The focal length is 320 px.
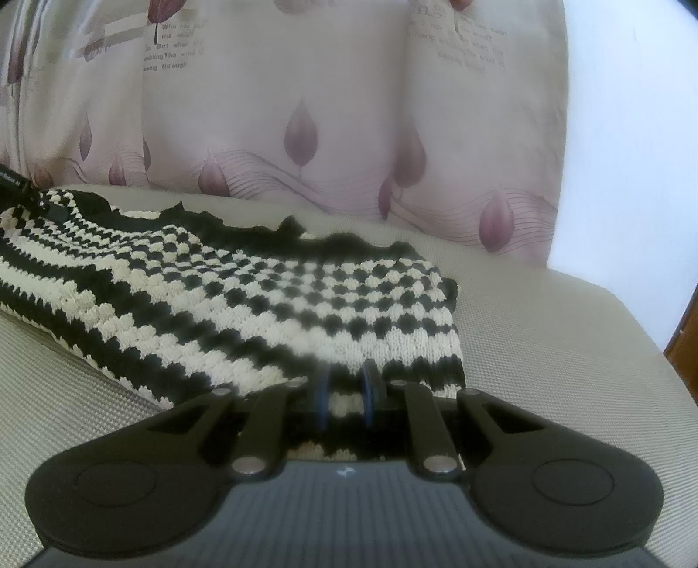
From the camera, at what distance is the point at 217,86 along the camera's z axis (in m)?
0.39

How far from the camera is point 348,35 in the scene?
336mm

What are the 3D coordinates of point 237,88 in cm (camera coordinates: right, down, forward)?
(-16.1, -29.6, 39.1)

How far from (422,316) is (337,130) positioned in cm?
33.9

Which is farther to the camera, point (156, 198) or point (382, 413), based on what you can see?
point (156, 198)

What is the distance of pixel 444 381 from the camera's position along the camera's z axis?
13.7 cm

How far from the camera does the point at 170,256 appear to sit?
0.20 meters

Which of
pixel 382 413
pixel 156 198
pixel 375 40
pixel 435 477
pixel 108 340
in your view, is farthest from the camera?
pixel 156 198

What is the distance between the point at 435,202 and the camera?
407 millimetres

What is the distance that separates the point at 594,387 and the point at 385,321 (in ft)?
0.63

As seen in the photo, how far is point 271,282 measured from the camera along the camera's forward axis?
187mm

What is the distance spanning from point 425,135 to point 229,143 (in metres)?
0.29

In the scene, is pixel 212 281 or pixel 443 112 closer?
pixel 212 281

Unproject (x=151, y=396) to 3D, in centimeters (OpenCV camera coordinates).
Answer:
(-9.8, 5.4, 13.5)

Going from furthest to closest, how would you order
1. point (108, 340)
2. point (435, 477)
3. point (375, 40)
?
1. point (375, 40)
2. point (108, 340)
3. point (435, 477)

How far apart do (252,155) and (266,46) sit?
6.75 inches

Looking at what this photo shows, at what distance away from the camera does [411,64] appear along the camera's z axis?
315 millimetres

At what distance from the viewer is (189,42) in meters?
0.34

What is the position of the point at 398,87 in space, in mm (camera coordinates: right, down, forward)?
(68, -266, 361)

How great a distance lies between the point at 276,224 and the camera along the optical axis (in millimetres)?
380

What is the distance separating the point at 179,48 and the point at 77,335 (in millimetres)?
443

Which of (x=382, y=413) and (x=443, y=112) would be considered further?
(x=443, y=112)

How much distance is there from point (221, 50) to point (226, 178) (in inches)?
8.25
